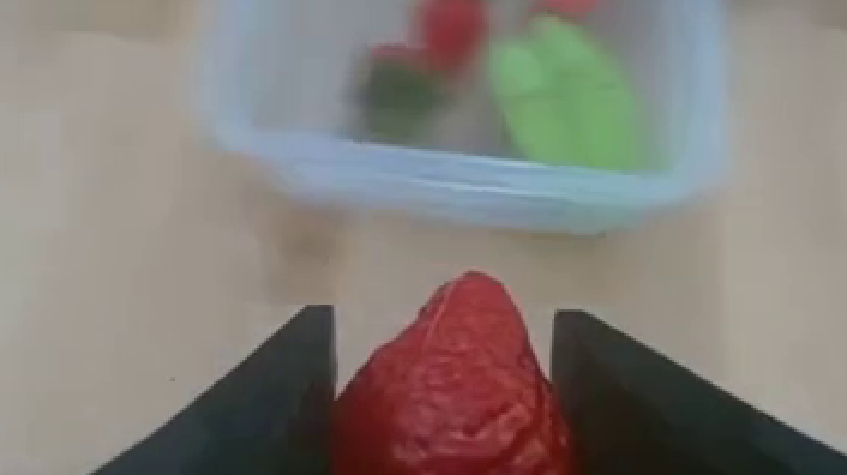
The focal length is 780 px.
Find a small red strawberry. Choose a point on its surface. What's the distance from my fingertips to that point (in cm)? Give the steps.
Where the fingertips would meet: at (441, 365), depth ≈ 10.9 cm
Small red strawberry: at (449, 8), depth ≈ 32.0 cm
Forward = object depth - fingertip depth = 32.0 - 10.9 = 21.1 cm
Right of the fingertips ≈ 2.4 cm
Down from the fingertips ≈ -11.0 cm
Distance = √(forward² + right² + down²) = √(21.1² + 2.4² + (-11.0)²) = 23.9 cm
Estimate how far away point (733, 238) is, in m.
0.304
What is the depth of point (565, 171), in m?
0.243
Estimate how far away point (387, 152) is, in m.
0.244
